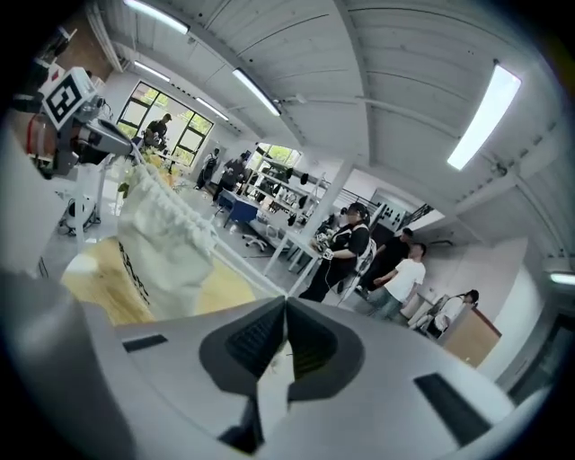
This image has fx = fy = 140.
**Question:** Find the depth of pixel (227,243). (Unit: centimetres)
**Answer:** 223.0 cm.

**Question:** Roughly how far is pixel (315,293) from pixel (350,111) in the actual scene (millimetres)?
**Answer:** 2722 mm.

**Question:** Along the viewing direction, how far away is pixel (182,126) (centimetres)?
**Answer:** 359.2 cm.

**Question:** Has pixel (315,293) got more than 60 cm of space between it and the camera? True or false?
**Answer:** True.

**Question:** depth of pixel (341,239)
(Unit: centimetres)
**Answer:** 133.7 cm.

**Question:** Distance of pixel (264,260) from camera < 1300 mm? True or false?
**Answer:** False.

